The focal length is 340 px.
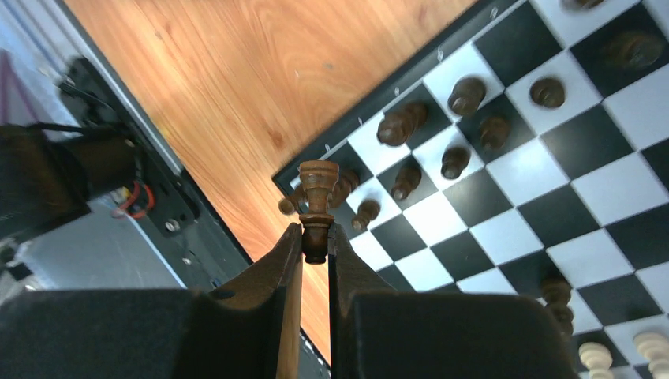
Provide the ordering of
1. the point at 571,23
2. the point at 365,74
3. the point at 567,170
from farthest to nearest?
the point at 365,74 → the point at 567,170 → the point at 571,23

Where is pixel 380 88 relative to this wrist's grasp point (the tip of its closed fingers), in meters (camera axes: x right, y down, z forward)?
(0.037, -0.082, 0.063)

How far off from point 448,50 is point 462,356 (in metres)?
0.189

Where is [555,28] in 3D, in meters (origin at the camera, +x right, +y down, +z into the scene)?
(0.109, -0.077, 0.163)

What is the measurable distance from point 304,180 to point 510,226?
0.141 metres

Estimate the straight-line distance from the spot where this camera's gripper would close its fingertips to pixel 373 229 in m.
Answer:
0.112

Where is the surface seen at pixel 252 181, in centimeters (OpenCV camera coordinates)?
(-7.2, -0.6, 30.8)

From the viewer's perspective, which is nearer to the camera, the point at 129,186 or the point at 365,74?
the point at 365,74

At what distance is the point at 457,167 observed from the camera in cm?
18.8

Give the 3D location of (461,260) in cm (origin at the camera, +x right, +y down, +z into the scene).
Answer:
(9.0, 5.1, 23.3)

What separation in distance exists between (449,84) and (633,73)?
0.083 meters

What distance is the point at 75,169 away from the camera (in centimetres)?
29.1

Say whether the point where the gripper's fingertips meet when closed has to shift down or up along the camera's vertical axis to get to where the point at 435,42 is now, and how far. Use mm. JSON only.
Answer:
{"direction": "up", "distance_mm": 100}

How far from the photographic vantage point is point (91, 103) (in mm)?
344

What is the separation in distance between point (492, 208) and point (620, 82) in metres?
0.089

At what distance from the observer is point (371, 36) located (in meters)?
0.216

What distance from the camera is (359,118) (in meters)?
0.224

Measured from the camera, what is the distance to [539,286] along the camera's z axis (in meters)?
0.216

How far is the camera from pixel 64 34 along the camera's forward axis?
333 millimetres

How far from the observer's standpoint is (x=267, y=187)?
0.303 meters

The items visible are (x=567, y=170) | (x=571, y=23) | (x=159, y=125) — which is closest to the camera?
(x=571, y=23)

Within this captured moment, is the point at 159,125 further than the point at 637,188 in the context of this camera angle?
Yes

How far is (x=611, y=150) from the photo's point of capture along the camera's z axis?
17.3 cm

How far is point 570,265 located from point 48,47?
0.503 meters

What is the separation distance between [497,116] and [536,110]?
1.9cm

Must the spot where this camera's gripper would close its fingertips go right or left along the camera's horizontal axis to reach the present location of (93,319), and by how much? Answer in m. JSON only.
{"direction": "left", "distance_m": 0.017}

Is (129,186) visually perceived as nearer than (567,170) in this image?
No
